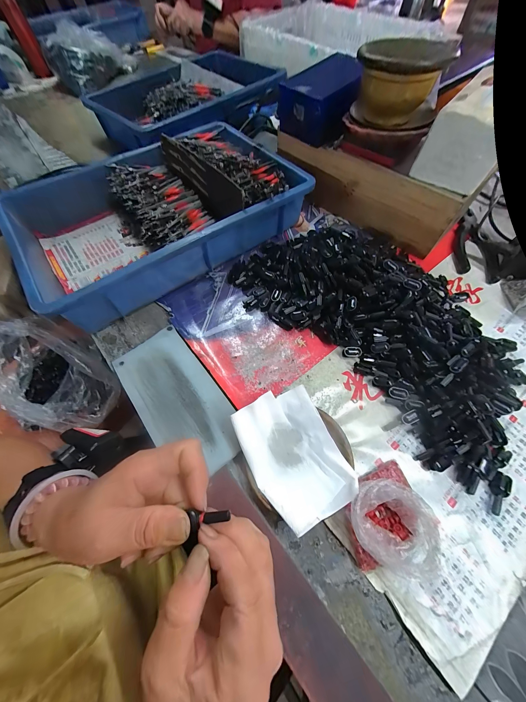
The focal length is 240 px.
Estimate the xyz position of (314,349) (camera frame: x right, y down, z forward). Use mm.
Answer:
(71, -2, 335)

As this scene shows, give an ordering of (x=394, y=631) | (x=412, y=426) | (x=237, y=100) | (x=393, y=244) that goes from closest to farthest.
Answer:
(x=394, y=631), (x=412, y=426), (x=393, y=244), (x=237, y=100)

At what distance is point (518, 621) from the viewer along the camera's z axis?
21.0cm

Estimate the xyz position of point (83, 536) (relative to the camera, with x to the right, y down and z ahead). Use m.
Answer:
(-0.112, 0.115, 0.150)

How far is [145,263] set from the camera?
309 millimetres

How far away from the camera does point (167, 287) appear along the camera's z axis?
0.366 meters

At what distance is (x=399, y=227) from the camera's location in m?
0.402

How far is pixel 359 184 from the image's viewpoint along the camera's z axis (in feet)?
1.319

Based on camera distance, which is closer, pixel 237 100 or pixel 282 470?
pixel 282 470

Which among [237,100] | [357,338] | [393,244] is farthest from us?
[237,100]

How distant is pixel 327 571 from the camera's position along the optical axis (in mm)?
226

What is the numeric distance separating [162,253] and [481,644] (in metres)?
0.499

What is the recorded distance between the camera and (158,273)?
0.334 meters

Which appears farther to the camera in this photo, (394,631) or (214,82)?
(214,82)

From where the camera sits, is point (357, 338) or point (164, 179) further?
point (164, 179)

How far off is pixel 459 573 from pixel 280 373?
0.837ft

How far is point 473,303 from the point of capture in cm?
36.9

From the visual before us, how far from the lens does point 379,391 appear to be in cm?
30.6

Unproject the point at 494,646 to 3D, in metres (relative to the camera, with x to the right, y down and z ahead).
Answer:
(0.193, 0.246, 0.201)

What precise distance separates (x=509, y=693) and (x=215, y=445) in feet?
1.009

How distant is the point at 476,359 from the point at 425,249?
19.8cm

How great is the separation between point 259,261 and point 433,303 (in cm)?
25.9

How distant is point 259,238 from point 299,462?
35.0 centimetres
